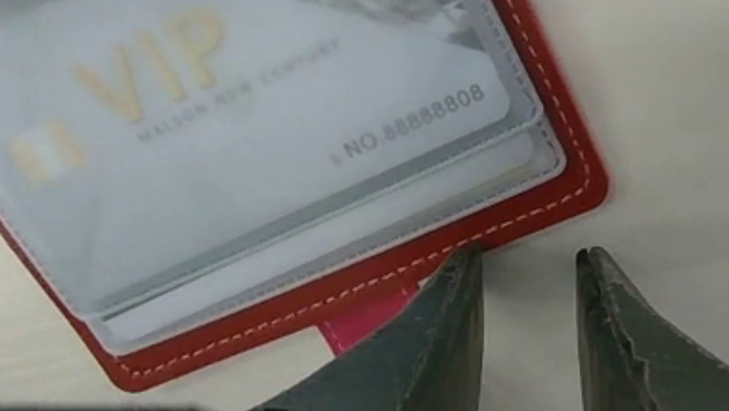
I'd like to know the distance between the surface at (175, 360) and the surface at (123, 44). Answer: approximately 6.2 cm
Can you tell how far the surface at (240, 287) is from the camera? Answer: approximately 15.8 cm
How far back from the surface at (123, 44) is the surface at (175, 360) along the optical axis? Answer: approximately 2.7 cm
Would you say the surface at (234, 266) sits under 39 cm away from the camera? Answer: yes
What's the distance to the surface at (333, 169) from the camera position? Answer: approximately 14.3 cm
